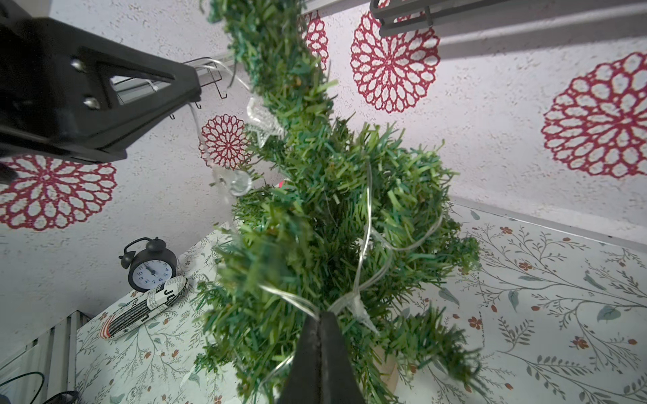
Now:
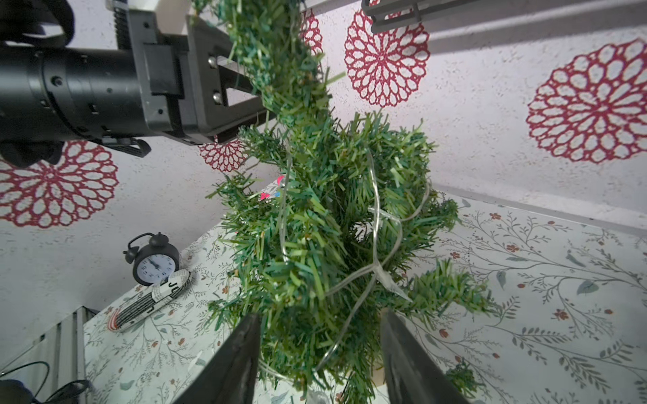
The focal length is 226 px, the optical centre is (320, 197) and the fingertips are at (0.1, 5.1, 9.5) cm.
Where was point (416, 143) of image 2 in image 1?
[424, 167]
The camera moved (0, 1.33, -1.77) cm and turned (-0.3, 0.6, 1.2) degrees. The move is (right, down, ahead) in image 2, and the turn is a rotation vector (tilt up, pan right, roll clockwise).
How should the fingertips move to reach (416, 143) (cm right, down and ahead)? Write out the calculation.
Same point in image 1: (424, 167)
Lens distortion: small, but non-square pixels can throw off triangulation
Depth by eye ≈ 16.0 cm
Right of the camera ≈ 6.7 cm
Down from the camera ≈ -3.6 cm
From the fingertips = (right, down, depth) - fingertips = (6.7, -3.6, 16.0) - (0.1, 5.1, 9.5) = (6.6, -8.7, 6.5) cm
Would closing now pinch that exact spot? no
